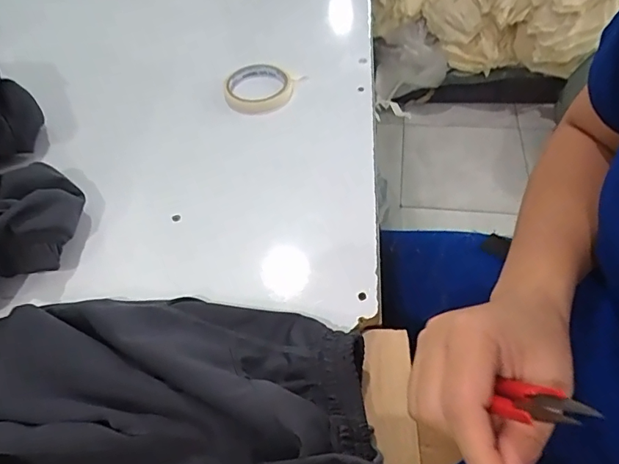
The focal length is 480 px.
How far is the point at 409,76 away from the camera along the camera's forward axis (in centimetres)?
166.1

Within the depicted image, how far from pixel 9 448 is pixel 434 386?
12.55 inches

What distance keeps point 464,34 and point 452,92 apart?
0.228 m

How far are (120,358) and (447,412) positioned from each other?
0.273m

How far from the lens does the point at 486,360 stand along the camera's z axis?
0.231 metres

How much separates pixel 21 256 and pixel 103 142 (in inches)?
34.08

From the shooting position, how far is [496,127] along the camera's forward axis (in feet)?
5.585

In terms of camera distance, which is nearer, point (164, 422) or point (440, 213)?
point (164, 422)

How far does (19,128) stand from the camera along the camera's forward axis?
576 millimetres

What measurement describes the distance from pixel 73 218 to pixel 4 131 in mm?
169

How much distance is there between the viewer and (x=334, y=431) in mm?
336

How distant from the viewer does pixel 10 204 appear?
460mm

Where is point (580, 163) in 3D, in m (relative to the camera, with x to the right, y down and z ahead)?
(0.195, -0.049, 0.342)

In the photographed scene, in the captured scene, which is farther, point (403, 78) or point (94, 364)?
point (403, 78)

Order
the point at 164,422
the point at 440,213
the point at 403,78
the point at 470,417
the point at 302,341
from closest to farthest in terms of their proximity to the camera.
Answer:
the point at 470,417, the point at 164,422, the point at 302,341, the point at 440,213, the point at 403,78

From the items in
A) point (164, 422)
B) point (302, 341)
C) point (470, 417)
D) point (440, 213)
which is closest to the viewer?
point (470, 417)

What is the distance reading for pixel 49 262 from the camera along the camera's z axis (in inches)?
18.02

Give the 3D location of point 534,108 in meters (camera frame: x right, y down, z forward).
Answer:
(0.835, -0.458, 1.761)

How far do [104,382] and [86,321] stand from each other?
6.5cm

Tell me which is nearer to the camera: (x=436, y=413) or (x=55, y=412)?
(x=436, y=413)

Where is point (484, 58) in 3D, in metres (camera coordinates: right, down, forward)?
(0.592, -0.586, 1.603)

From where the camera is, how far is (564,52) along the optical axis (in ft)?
4.962

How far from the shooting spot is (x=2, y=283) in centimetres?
46.7
